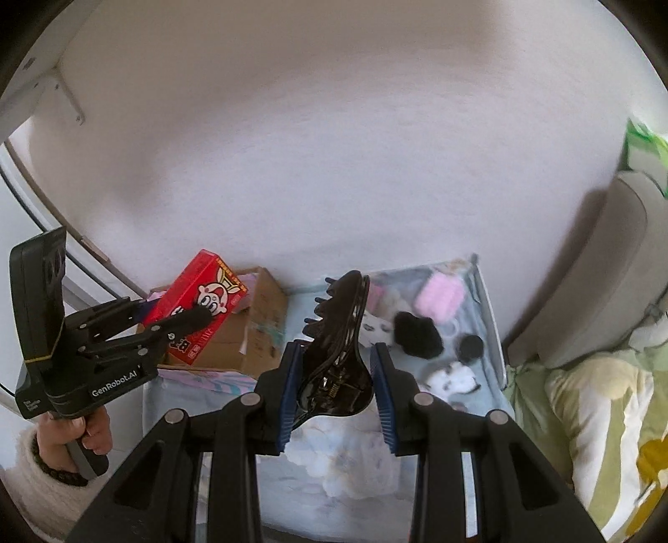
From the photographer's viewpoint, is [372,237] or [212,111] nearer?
[212,111]

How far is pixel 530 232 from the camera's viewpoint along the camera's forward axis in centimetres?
29.3

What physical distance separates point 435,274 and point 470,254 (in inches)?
2.60

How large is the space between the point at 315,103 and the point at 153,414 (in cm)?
59.4

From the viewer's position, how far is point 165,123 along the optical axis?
0.198 m

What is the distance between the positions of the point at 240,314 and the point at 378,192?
12.65 inches

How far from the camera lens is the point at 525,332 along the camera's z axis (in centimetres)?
50.6

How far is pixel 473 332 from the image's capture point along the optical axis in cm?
31.8

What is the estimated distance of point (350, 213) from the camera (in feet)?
1.017

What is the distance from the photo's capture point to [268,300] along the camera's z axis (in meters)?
0.383

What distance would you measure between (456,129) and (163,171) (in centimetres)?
34.0

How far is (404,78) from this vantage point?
6.68 inches

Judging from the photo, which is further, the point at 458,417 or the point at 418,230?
the point at 418,230

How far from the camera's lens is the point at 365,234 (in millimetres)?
338

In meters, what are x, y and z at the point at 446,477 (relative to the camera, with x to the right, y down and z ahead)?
(0.027, 0.047, 0.042)

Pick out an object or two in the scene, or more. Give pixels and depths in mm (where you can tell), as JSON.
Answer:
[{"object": "cardboard box", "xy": [251, 334], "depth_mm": 319}, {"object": "grey sofa", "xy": [585, 272]}, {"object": "white tray", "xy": [487, 305], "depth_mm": 329}]

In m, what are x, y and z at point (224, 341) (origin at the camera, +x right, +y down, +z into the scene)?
(-0.196, 0.116, 0.427)

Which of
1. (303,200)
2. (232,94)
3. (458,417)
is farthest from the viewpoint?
(303,200)
